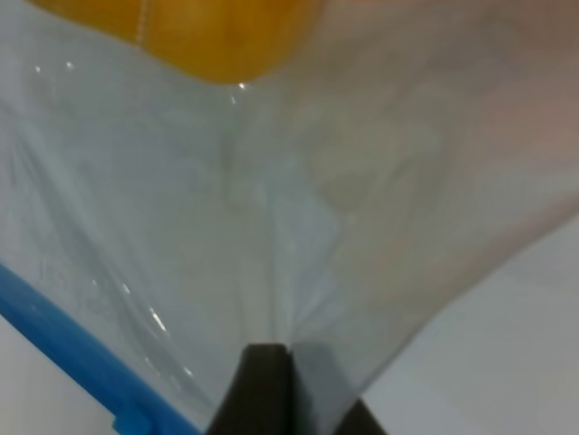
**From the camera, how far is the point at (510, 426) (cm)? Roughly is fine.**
About 20 cm.

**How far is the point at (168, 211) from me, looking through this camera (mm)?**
It's 277 mm away.

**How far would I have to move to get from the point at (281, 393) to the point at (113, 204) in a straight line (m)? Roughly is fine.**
I'd say 0.21 m.

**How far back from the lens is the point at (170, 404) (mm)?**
Around 282 mm.

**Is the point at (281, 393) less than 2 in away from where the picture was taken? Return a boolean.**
false

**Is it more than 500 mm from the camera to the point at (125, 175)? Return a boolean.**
false

